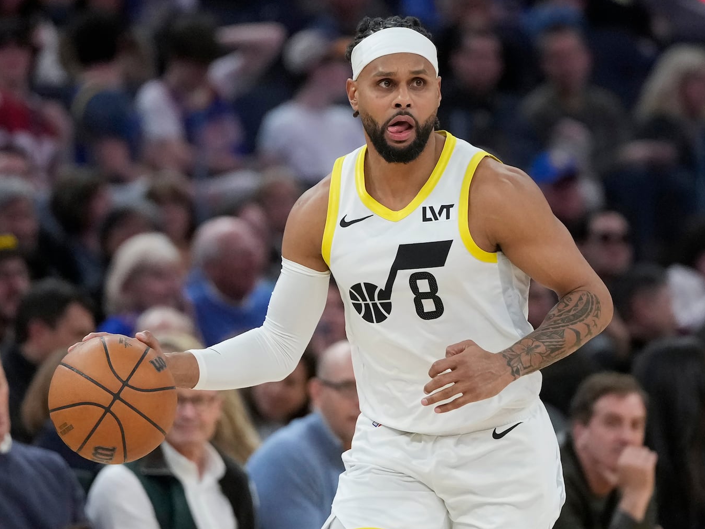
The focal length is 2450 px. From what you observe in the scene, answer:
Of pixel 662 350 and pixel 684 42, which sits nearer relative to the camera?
pixel 662 350

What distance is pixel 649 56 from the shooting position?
2482 centimetres

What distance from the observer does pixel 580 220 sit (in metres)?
19.0

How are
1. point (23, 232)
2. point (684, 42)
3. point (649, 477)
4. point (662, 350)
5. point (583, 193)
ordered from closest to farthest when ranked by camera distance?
point (649, 477) < point (662, 350) < point (23, 232) < point (583, 193) < point (684, 42)

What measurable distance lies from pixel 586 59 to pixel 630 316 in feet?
19.0

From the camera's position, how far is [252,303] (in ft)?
52.6

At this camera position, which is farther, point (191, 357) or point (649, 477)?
point (649, 477)

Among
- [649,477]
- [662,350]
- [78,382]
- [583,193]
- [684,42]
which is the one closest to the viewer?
[78,382]

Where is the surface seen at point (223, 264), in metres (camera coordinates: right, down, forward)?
(-0.84, 0.00, 15.90)

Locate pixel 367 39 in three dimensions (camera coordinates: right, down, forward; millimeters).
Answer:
(50, -731, 7966)

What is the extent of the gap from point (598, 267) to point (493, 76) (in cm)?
391

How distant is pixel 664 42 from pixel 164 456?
15628 millimetres

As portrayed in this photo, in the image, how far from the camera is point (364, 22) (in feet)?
27.1

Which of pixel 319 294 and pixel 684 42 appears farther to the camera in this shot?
pixel 684 42

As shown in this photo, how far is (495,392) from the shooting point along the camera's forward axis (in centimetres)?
696

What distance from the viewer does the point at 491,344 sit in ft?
25.0

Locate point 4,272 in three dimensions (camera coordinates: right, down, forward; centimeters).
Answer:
(-204, 4, 1439)

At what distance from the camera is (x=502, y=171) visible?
776cm

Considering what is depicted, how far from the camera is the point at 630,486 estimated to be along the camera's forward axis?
36.1 ft

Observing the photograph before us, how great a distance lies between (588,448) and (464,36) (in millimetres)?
10924

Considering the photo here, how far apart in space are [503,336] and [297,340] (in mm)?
954

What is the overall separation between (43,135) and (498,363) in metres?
11.5

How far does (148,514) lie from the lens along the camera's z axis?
10.3 metres
